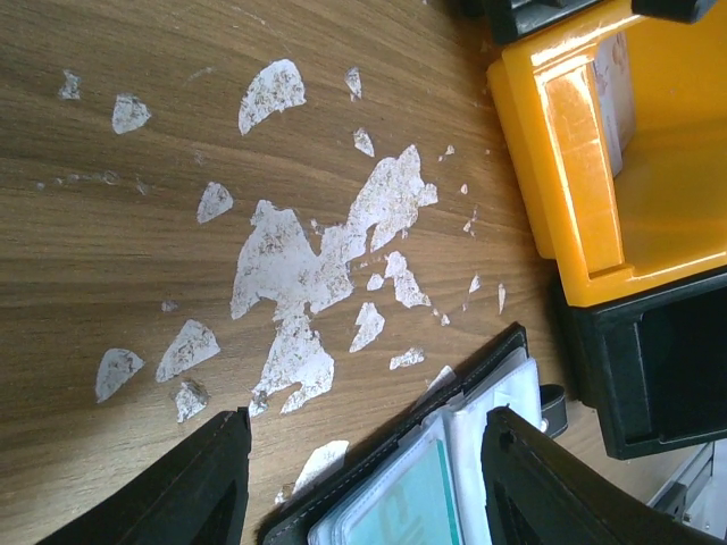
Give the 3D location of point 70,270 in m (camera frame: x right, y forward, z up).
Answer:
(-0.063, 0.095, 0.001)

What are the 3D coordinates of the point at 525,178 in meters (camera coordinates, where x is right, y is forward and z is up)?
(0.077, 0.209, 0.046)

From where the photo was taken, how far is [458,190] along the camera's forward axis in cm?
18.6

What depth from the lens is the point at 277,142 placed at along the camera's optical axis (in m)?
0.127

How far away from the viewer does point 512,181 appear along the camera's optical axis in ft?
0.701

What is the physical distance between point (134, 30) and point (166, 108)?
17mm

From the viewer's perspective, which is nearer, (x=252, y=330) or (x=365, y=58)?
(x=252, y=330)

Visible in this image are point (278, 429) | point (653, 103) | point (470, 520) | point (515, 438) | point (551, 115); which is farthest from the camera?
point (653, 103)

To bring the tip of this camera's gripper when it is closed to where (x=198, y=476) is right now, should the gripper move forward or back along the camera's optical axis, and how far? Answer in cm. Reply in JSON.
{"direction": "back", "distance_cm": 2.4}

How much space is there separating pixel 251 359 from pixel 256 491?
0.040 metres

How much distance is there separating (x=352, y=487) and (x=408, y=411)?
38 mm

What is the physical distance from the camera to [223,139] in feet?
0.380

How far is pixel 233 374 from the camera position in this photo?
0.123 metres

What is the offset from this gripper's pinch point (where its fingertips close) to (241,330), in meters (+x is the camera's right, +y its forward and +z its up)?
(-0.034, 0.028, 0.019)

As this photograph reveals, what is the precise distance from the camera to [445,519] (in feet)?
0.579

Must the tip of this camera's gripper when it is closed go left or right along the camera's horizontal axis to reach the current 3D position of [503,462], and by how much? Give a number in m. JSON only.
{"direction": "right", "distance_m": 0.026}

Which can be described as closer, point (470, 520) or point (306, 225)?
point (306, 225)

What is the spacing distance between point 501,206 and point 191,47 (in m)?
0.149

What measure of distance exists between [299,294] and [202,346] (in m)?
0.032

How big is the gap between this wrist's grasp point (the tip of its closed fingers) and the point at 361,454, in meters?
0.070

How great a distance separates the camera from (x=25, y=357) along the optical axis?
9.1cm

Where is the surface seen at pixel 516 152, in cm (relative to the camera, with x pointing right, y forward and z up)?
(7.1, 20.5, 5.8)

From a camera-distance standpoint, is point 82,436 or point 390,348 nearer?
point 82,436

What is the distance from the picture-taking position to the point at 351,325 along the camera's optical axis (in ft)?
0.495

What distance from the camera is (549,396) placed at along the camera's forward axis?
0.744 feet

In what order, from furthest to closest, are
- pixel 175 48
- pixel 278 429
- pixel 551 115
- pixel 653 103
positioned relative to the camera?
pixel 653 103 > pixel 551 115 > pixel 278 429 > pixel 175 48

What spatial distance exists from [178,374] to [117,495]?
54 mm
